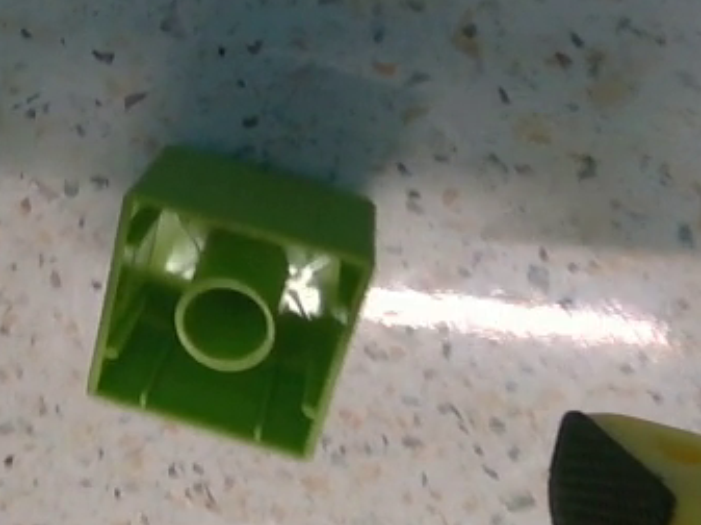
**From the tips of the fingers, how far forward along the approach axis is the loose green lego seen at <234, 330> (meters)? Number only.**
0.019

